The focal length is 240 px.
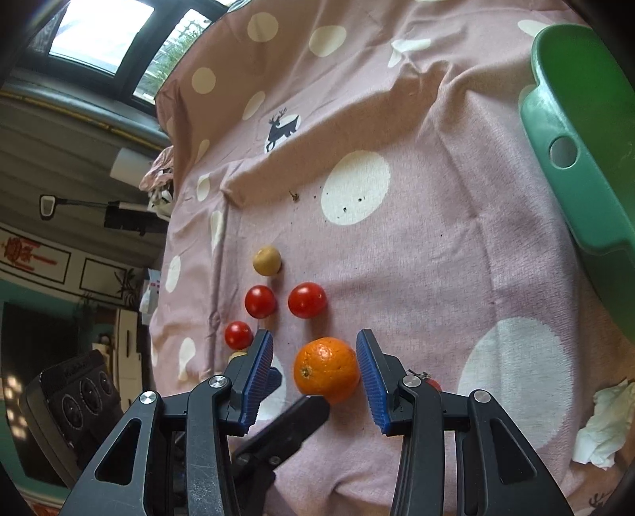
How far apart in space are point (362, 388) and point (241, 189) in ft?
0.809

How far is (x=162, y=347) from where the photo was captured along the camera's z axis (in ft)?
1.251

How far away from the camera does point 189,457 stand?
4.4 cm

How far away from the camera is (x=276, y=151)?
0.228 m

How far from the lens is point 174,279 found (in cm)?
40.6

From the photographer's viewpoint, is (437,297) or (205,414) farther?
(437,297)

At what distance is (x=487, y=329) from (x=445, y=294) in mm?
34

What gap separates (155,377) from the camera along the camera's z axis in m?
0.401

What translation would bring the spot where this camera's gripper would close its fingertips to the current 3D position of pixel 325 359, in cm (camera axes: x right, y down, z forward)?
(0.4, 1.3, 0.3)

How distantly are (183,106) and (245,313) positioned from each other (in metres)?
0.559

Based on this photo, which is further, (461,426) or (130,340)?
(130,340)

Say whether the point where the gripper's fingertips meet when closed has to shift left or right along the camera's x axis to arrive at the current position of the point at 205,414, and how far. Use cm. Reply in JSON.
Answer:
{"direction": "left", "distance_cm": 3.5}

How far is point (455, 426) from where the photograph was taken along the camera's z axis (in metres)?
0.061

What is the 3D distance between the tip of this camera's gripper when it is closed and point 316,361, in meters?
0.015

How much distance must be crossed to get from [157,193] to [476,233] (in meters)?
0.795

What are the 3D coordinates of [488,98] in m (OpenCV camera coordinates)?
(0.115, -0.117, 0.102)

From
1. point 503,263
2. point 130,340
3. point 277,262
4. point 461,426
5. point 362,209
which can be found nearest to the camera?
point 461,426

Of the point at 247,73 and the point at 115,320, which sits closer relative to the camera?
the point at 247,73

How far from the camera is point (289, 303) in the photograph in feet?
0.592

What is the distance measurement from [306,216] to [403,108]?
13.2 centimetres

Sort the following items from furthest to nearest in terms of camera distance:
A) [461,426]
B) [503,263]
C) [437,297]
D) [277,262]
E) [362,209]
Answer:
[277,262] → [362,209] → [437,297] → [503,263] → [461,426]

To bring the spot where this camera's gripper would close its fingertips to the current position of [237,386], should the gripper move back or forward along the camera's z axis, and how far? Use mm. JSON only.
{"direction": "back", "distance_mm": 53}

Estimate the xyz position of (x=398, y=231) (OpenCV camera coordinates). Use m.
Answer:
(0.056, -0.028, 0.160)

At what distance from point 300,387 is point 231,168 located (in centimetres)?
29.5

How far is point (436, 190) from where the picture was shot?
0.144 metres

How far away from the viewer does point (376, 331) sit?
0.504 feet

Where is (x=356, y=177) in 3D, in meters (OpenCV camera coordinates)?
(0.034, -0.081, 0.196)
